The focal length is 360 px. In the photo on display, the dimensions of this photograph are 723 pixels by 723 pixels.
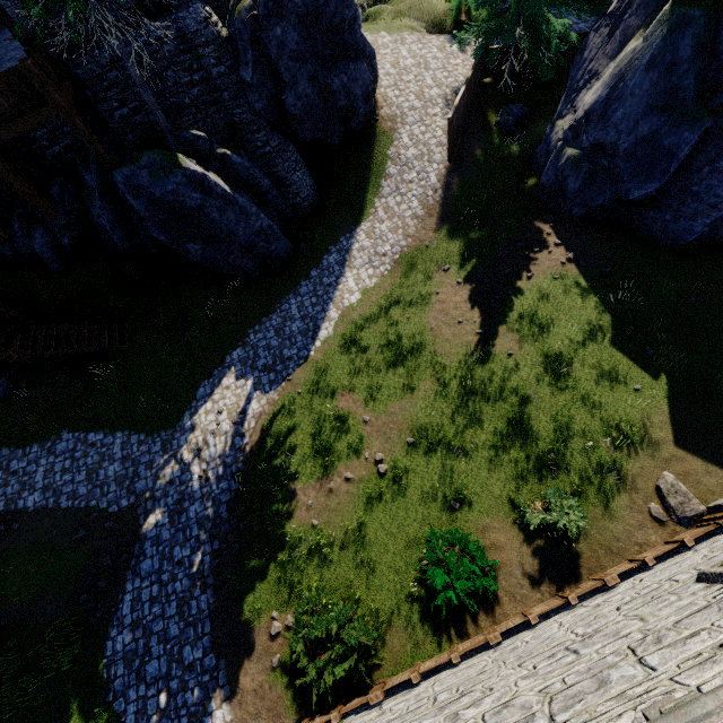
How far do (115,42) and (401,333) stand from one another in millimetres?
12511

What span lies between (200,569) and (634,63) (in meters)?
21.4

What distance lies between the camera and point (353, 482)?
11.7 m

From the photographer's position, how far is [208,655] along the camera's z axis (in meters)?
10.2

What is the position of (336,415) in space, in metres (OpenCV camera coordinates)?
(-0.91, 1.92, 12.94)

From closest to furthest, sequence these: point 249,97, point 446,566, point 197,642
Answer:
point 446,566, point 197,642, point 249,97

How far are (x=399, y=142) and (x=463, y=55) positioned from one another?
6.93 meters

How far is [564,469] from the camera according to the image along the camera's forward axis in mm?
10477

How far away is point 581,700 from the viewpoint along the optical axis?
423 centimetres

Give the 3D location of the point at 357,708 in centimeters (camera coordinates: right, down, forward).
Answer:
(-9, 826, 859)

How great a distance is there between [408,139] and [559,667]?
1965 cm

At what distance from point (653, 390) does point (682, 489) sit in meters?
2.64

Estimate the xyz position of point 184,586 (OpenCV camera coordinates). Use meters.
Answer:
(-5.50, 7.01, 11.25)

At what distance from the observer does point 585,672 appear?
16.0 ft

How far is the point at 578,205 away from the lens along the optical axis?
14.4 meters

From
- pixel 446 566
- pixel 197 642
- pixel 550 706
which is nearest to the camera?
pixel 550 706

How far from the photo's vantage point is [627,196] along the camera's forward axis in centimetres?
1306

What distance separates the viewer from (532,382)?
11883mm

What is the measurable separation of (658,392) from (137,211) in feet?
67.8

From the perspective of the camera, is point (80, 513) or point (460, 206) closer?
point (80, 513)

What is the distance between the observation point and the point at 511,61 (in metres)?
17.4

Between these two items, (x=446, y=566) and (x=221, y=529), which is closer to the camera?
(x=446, y=566)

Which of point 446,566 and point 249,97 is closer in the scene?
point 446,566
